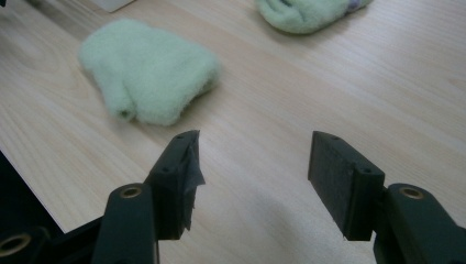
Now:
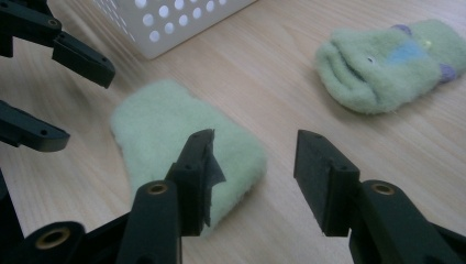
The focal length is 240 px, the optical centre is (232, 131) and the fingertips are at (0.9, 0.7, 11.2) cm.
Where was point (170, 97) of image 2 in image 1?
[133, 29]
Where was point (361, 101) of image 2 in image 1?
[290, 20]
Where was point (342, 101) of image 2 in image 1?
[277, 24]
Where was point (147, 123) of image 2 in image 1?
[115, 49]
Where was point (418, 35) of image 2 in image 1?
out of view
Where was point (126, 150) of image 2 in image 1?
[97, 70]
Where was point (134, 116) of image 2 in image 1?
[101, 46]
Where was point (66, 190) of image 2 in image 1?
[37, 112]
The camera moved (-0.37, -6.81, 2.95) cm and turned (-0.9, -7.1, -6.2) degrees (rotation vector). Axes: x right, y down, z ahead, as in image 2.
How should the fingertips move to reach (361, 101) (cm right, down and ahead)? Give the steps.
In image 1: (290, 20)
Lens distortion: small
Corrected for the turn = (290, 20) rotated by (0.9, 7.1, 6.2) degrees = (336, 19)
Disparity in y = 19 - 101 = -82 px
Pixels from centre = 19 - 131 = -112 px
Depth = (focal length * move down - pixels from centre * move ahead) / disparity = (240 * (-6.81) - (-112) * 2.95) / (-82) = (-1634.4 - (-330.4)) / (-82) = -1304 / (-82) = 15.9 cm
Right of the camera = (x - centre x) * depth / focal length = (361 - 232) * 15.9 / 240 = 8.5 cm
Down from the camera = (y - centre y) * depth / focal length = (101 - 131) * 15.9 / 240 = -2.0 cm
Offset = (right, down, depth) - fingertips = (8.5, -2.0, 15.9) - (0.9, 0.7, 11.2) = (7.6, -2.7, 4.7) cm
Is that point where the fingertips would close? no
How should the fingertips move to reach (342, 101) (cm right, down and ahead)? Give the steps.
In image 1: (277, 24)
Lens distortion: small
Corrected for the turn = (277, 24) rotated by (0.9, 7.1, 6.2) degrees = (321, 23)
Disparity in y = 23 - 101 = -78 px
Pixels from centre = 23 - 131 = -108 px
Depth = (focal length * move down - pixels from centre * move ahead) / disparity = (240 * (-6.81) - (-108) * 2.95) / (-78) = (-1634.4 - (-318.6)) / (-78) = -1315.8 / (-78) = 16.9 cm
Right of the camera = (x - centre x) * depth / focal length = (342 - 232) * 16.9 / 240 = 7.7 cm
Down from the camera = (y - centre y) * depth / focal length = (101 - 131) * 16.9 / 240 = -2.1 cm
Offset = (right, down, depth) - fingertips = (7.7, -2.1, 16.9) - (0.9, 0.7, 11.2) = (6.8, -2.8, 5.7) cm
Is that point where the fingertips would close? no
